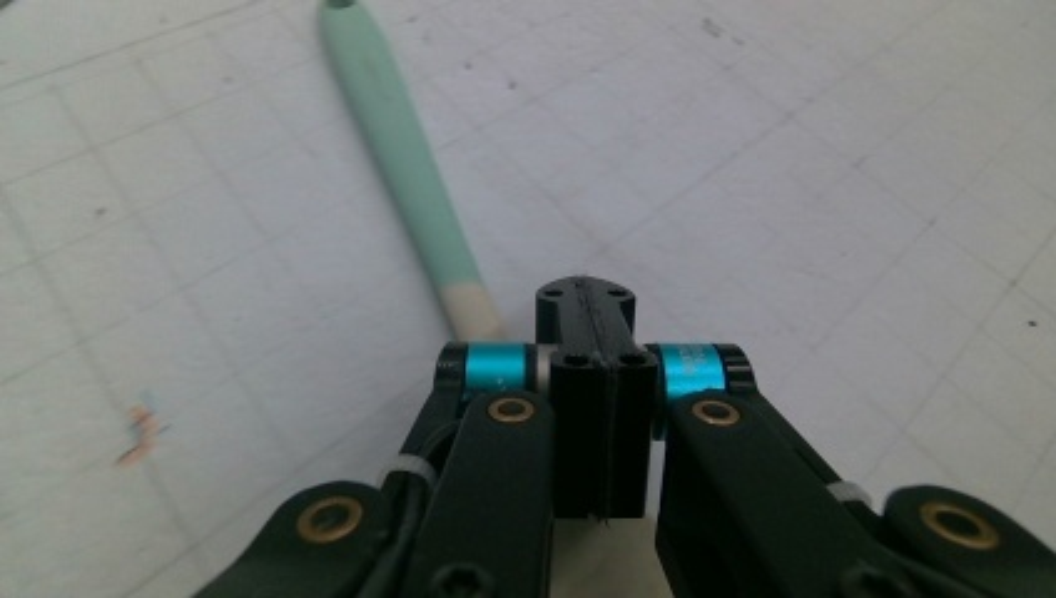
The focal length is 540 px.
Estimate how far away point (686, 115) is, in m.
0.155
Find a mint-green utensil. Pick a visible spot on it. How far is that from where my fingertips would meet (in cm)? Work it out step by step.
Where the fingertips would meet: pixel (574, 334), depth ≈ 11.4 cm
Mint-green utensil: pixel (399, 150), depth ≈ 13.7 cm
Ahead = object depth − fingertip depth = 13.7 − 11.4 = 2.3 cm
Right of the fingertips ≈ -4.2 cm
Down from the fingertips ≈ -4.5 cm
Straight-line distance = √(ahead² + right² + down²) = √(2.3² + (-4.2)² + (-4.5)²) = 6.6 cm
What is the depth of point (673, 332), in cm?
12.1
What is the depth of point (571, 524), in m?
0.089
